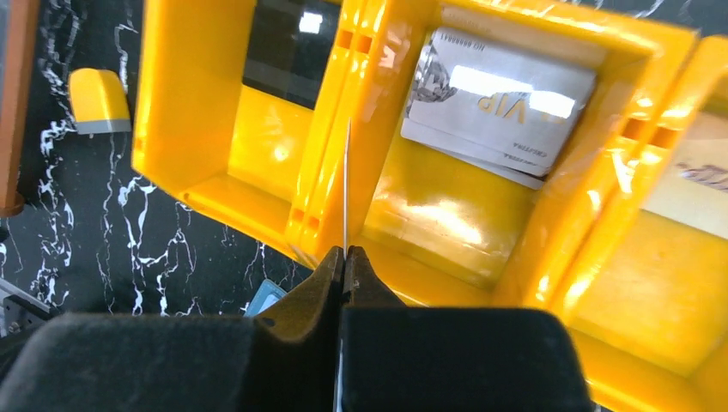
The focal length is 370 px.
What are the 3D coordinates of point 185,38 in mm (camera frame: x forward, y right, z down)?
(214, -104, -99)

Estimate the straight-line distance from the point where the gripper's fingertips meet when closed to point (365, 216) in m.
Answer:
0.113

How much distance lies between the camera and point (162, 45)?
0.666 feet

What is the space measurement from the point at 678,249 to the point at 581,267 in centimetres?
9.8

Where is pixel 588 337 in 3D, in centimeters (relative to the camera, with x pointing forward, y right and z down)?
(22.9, 13.9, 7.9)

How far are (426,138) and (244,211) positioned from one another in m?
0.131

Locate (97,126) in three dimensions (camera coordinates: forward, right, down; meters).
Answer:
(0.309, -0.224, -0.070)

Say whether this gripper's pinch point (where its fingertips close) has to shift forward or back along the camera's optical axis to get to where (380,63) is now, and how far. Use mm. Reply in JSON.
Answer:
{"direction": "forward", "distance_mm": 24}

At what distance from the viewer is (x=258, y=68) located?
0.259 m

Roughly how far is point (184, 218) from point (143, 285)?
0.332 ft

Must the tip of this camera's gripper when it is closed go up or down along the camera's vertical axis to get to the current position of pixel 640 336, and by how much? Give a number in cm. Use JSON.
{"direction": "down", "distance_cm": 5.8}

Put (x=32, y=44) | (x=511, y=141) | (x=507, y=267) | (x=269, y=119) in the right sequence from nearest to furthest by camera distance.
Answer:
(x=511, y=141) < (x=507, y=267) < (x=269, y=119) < (x=32, y=44)

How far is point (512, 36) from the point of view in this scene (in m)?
0.177

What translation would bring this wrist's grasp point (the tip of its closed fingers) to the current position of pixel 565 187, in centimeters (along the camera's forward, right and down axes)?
(2.1, 10.0, -2.8)

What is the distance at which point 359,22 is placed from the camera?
0.159 m

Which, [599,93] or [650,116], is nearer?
[650,116]

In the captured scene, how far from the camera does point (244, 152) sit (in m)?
0.286

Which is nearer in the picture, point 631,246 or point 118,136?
point 631,246

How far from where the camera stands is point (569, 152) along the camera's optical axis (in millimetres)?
191

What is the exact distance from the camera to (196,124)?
24.9 cm

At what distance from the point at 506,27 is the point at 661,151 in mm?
81

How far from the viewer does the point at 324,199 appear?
186 mm

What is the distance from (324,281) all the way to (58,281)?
1.550ft

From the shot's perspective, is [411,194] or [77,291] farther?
[77,291]

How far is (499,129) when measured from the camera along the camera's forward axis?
0.208m

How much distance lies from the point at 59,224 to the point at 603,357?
1.661 feet

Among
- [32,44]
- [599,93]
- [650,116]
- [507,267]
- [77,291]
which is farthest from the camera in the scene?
[77,291]
